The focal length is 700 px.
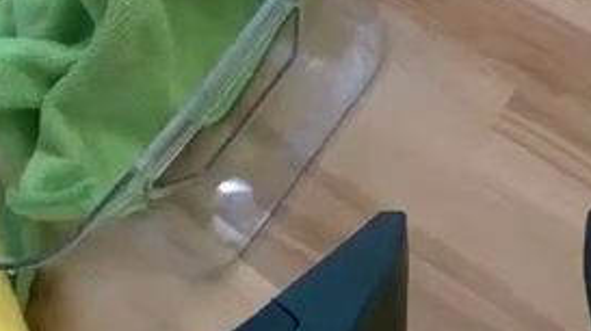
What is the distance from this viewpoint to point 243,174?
0.33 meters

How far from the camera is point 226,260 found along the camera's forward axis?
324 millimetres

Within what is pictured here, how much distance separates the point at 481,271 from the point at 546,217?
0.112ft

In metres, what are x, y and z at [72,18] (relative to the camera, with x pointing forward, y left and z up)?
(0.331, 0.095, 0.065)

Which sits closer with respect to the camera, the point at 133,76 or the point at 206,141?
the point at 133,76

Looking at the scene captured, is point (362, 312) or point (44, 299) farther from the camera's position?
point (44, 299)

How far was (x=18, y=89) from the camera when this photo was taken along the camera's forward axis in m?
0.30

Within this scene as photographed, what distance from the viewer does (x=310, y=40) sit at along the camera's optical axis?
13.42 inches

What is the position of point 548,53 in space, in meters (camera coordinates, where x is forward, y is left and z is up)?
(0.291, -0.111, 0.049)

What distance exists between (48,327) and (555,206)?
0.23 m

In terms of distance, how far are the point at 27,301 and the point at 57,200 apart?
0.281ft

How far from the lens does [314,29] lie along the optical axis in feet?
1.12

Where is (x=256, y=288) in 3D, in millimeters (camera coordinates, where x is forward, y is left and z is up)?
(313, 14, -52)

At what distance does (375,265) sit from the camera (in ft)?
0.28

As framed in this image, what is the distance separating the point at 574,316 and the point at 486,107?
0.312 feet

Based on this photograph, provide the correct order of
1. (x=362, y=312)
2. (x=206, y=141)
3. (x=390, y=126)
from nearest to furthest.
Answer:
(x=362, y=312) < (x=390, y=126) < (x=206, y=141)

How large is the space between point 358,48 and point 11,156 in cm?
15.0

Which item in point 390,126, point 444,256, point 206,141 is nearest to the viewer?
point 444,256

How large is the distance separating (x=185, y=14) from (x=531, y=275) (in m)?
0.19

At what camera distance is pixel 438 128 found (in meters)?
0.30

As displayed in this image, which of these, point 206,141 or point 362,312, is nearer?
point 362,312

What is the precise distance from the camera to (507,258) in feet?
0.90

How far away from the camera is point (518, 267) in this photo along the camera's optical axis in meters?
0.27
